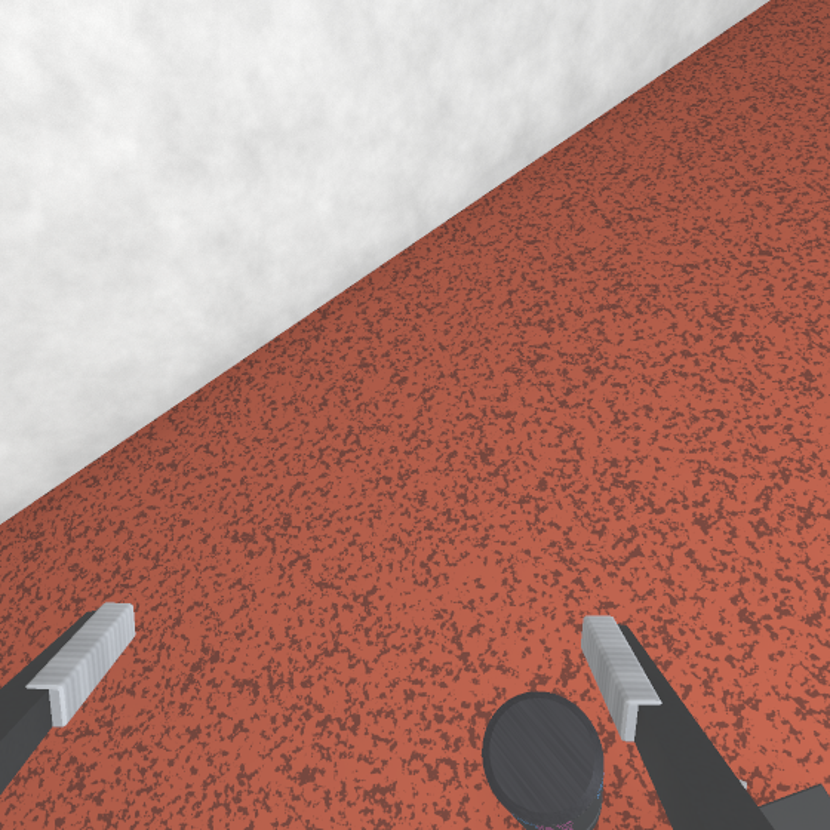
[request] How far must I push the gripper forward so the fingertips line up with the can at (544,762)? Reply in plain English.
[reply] Approximately 11.6 centimeters.
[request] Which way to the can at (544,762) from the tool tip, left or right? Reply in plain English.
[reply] Right, as far as I can tell.
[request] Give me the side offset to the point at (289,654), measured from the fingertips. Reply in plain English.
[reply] Best guess: 8.1 centimeters left.
